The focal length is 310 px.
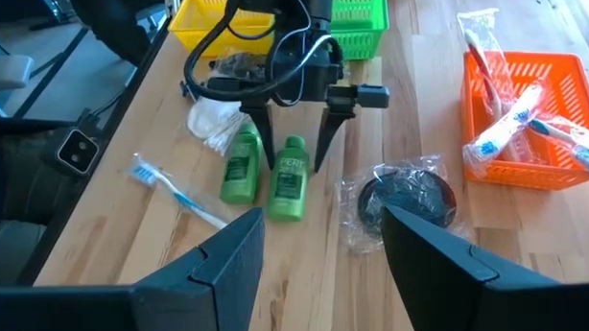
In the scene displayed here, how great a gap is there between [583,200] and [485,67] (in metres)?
0.163

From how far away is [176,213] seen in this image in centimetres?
34.8

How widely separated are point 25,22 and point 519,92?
304.0 cm

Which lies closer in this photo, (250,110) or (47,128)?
(250,110)

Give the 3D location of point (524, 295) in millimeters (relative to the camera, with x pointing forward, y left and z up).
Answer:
(48, -36, -20)

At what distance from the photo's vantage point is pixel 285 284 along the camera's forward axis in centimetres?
29.3

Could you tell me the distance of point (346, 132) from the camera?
14.81 inches

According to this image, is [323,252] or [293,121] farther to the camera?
[293,121]

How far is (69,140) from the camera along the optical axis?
36.3 centimetres

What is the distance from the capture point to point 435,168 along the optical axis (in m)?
0.336

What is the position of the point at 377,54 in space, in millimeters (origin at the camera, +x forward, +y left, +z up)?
(442, -120, 160)

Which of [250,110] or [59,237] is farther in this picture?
[59,237]

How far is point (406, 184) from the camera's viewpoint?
32.3 cm

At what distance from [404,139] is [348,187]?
0.091 m

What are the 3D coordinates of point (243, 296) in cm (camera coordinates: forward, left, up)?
(7.7, 1.3, -3.3)

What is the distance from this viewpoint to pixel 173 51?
0.504m

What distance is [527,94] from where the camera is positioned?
308 mm

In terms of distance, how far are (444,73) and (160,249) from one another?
1.341 ft

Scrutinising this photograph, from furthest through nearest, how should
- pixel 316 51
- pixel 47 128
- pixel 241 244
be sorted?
pixel 47 128 → pixel 316 51 → pixel 241 244

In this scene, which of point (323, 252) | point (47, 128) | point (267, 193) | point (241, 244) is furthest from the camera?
point (47, 128)

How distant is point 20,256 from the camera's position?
21.27 inches

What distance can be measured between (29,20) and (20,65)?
7.034 feet

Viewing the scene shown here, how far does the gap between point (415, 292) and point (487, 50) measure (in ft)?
1.113
